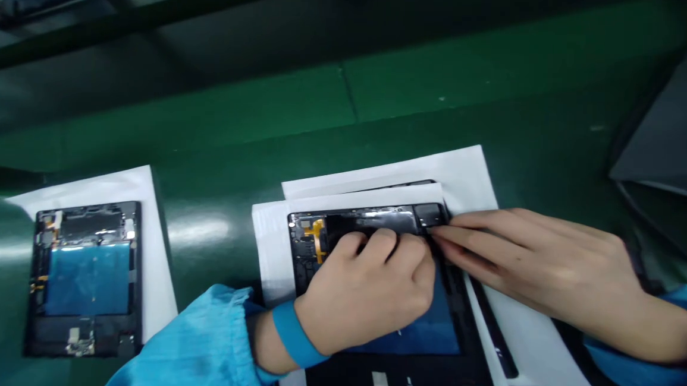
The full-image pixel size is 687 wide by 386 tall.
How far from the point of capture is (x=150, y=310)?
17.1 centimetres

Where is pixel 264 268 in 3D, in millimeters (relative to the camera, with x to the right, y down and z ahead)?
(-86, 111, 194)

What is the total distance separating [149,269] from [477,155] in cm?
39.3

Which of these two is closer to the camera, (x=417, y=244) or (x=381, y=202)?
(x=417, y=244)

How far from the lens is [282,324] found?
0.140m

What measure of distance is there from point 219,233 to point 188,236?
0.041m

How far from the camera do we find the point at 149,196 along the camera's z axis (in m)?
0.191

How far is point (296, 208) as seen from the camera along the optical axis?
207mm

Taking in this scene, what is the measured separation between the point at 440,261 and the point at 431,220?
5.2cm

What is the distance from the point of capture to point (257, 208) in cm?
20.6

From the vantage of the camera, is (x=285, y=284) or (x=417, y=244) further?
(x=285, y=284)

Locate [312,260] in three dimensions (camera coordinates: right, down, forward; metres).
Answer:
(-0.033, 0.095, 0.199)

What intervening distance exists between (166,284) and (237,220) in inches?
5.11

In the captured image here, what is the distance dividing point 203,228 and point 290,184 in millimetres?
131

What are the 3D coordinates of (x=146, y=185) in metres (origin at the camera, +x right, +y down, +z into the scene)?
(-0.252, -0.014, 0.193)

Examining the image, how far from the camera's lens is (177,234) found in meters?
0.195

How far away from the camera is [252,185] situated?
0.216 m

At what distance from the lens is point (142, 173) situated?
195 millimetres

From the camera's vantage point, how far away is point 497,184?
266 mm

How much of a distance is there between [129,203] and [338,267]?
279 millimetres
